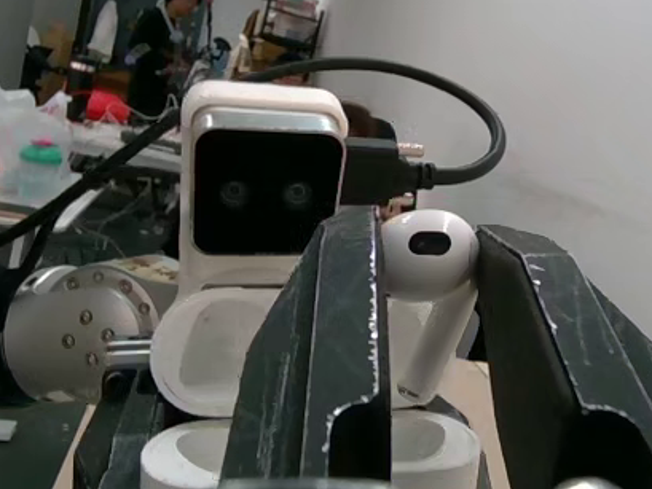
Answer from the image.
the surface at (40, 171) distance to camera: 136 cm
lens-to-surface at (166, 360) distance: 15 cm
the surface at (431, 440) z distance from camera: 12 cm
